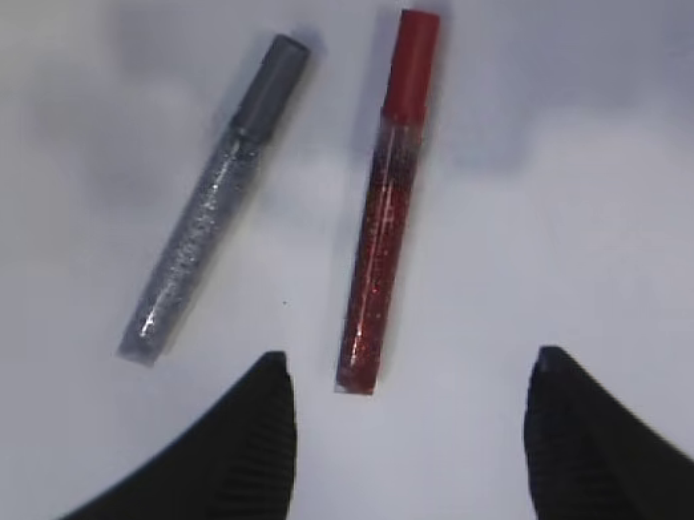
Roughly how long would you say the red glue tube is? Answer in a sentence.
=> Taking its longest dimension, the red glue tube measures about 127 millimeters.
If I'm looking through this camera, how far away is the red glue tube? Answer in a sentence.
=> The z-distance from the camera to the red glue tube is 207 millimeters.
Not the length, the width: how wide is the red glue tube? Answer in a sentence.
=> The physical width of the red glue tube comes out to 14 millimeters.
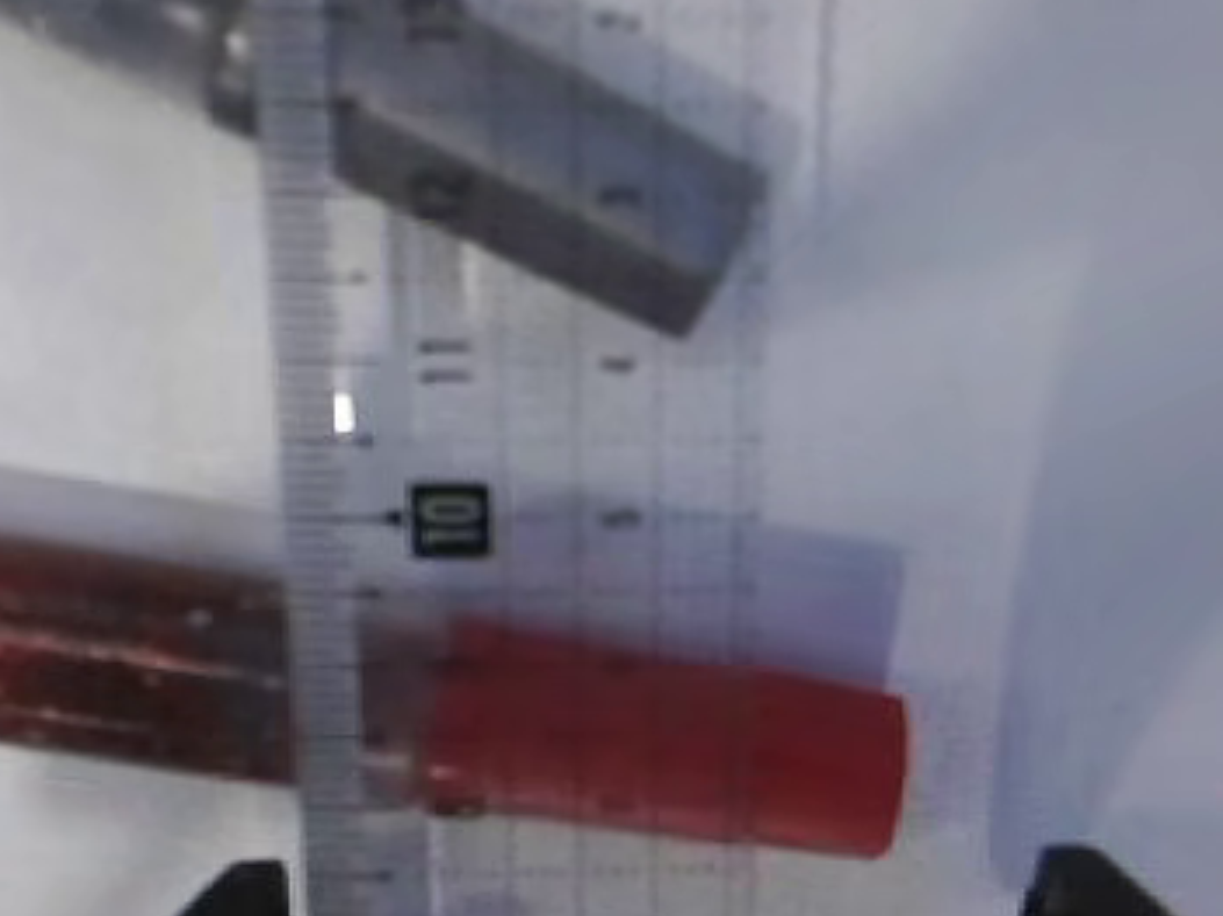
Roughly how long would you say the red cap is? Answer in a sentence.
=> Taking its longest dimension, the red cap measures about 33 millimeters.
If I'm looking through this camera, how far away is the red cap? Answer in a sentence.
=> The z-distance from the camera to the red cap is 118 millimeters.
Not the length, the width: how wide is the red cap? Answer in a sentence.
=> The physical width of the red cap comes out to 12 millimeters.
